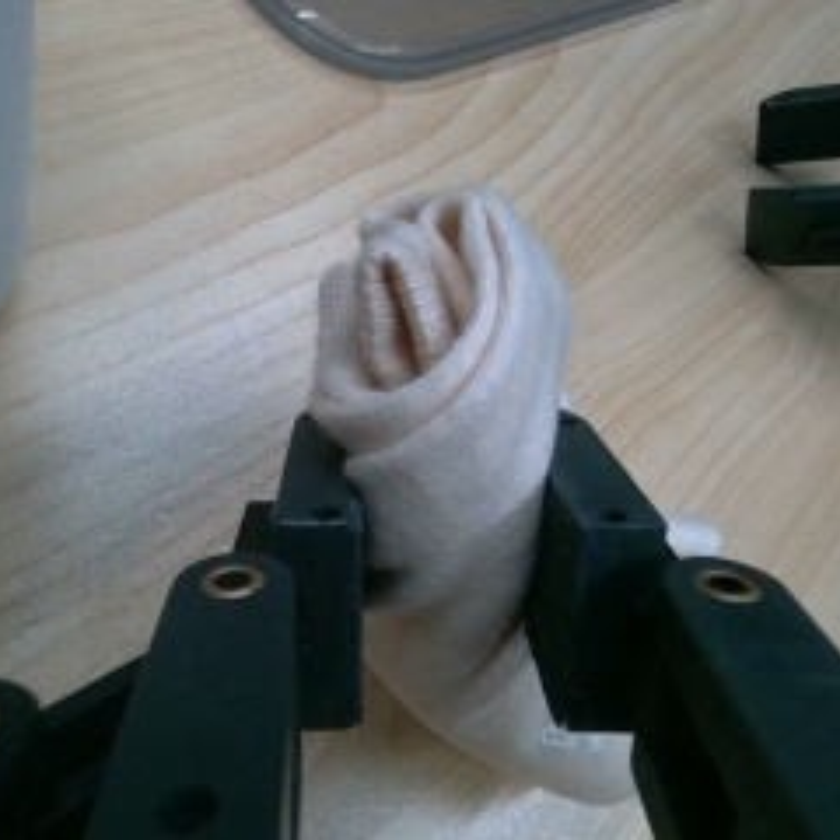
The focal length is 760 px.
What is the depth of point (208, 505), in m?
0.14
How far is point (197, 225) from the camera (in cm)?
16.4
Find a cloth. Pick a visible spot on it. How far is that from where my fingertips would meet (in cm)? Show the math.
Where the fingertips would meet: pixel (430, 464), depth ≈ 11.2 cm
Cloth: pixel (446, 309), depth ≈ 8.6 cm
Forward = object depth - fingertip depth = 8.6 - 11.2 = -2.6 cm
Right of the fingertips ≈ -0.1 cm
Down from the fingertips ≈ -1.9 cm
Total distance = sqrt(forward^2 + right^2 + down^2) = sqrt((-2.6)^2 + (-0.1)^2 + (-1.9)^2) = 3.2 cm
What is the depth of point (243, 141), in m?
0.18
